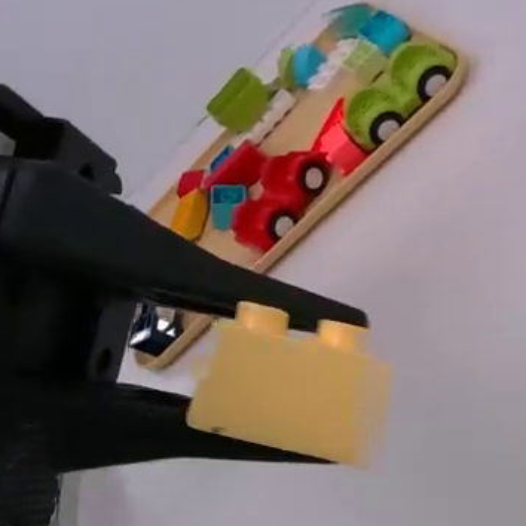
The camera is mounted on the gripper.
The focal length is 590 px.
The remaining forward travel before the fingers are even with the paler yellow block at [308, 395] is 14 millimetres.
